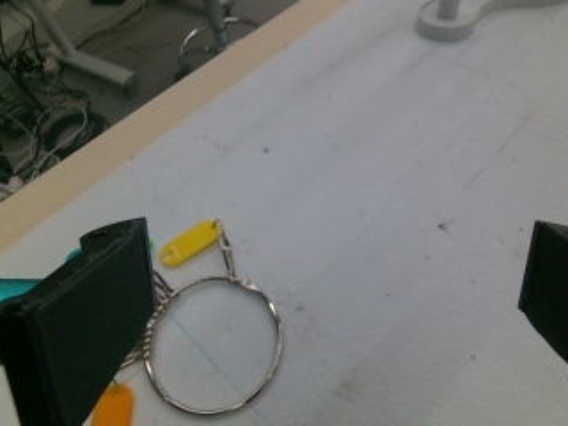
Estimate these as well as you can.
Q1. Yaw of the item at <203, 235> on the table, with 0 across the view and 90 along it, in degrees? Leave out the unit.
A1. 33

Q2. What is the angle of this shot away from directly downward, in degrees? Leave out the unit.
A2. 35

